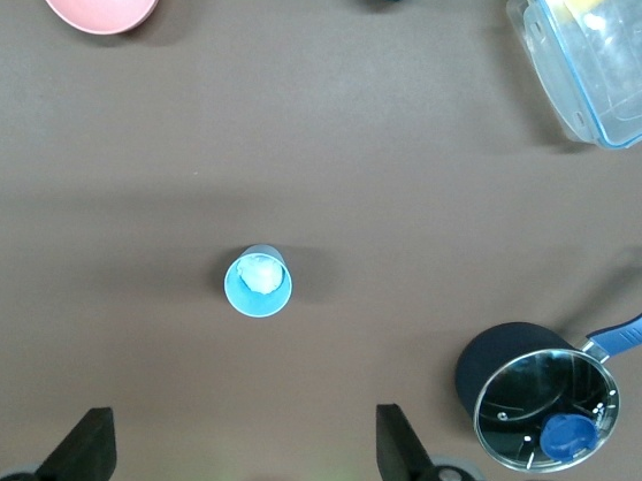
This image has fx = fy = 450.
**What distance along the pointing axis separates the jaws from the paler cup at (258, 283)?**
The approach-axis offset between the TCP and the paler cup at (258, 283) is 0.399 metres.

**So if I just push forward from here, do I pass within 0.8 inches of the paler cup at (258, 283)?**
no

